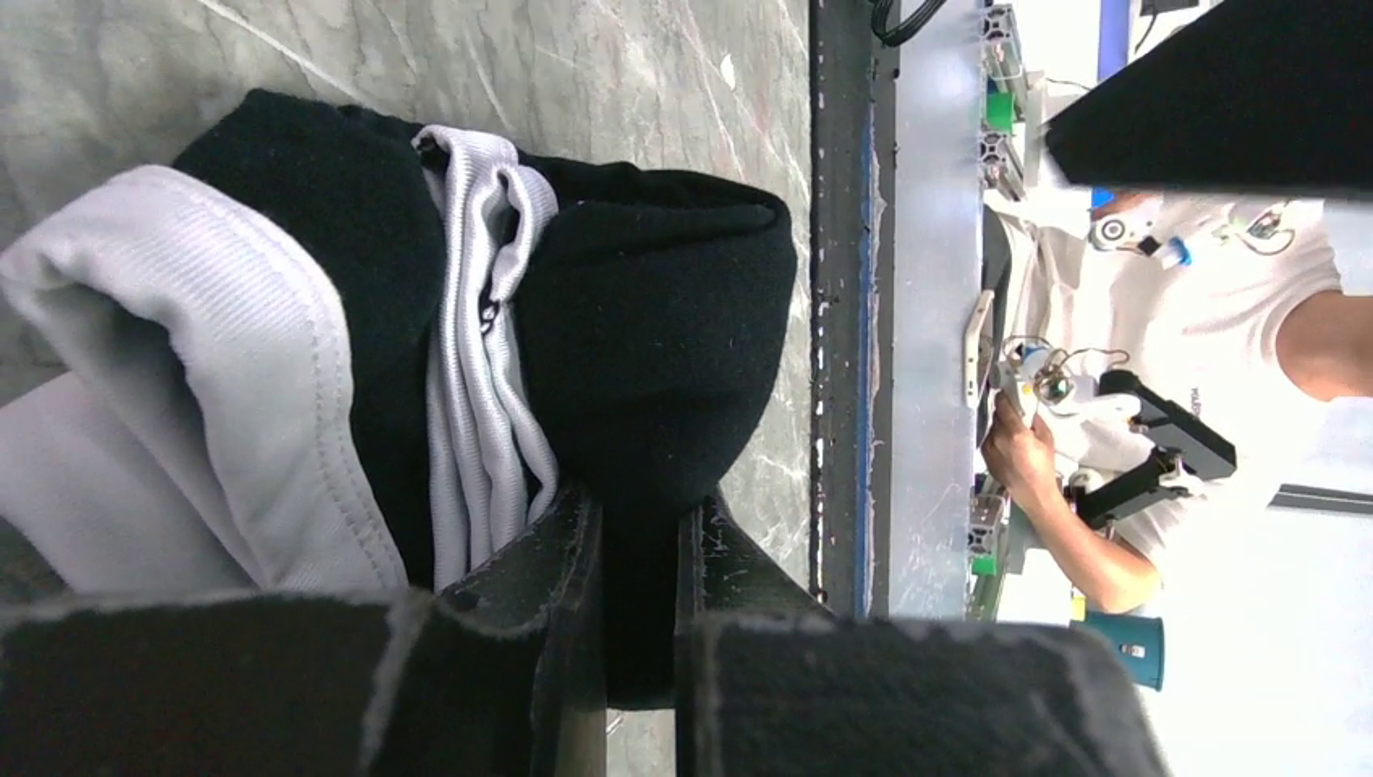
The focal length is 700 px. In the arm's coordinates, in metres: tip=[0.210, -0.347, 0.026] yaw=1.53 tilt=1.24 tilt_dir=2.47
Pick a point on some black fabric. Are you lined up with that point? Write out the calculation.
Black fabric: pixel (298, 157)
Going straight down, the gripper lands at: (588, 468)
Offset right in the image ≈ -0.079 m
Offset up in the image ≈ 0.046 m
Image right, in the arm's axes = (cos(yaw), sin(yaw)) = (cos(1.53), sin(1.53)) = (0.041, 0.999)
Image up, in the arm's axes = (-sin(yaw), cos(yaw)) = (-0.999, 0.041)
Move = offset right × image right + offset up × image up = -0.079 × (0.041, 0.999) + 0.046 × (-0.999, 0.041) = (-0.049, -0.077) m
New position = tip + move = (0.210, -0.347) + (-0.049, -0.077) = (0.161, -0.424) m
Length of the move = √((-0.049)² + (-0.077)²) = 0.091 m
Lined up (within 0.02 m)? 0.091 ≥ 0.02, so no
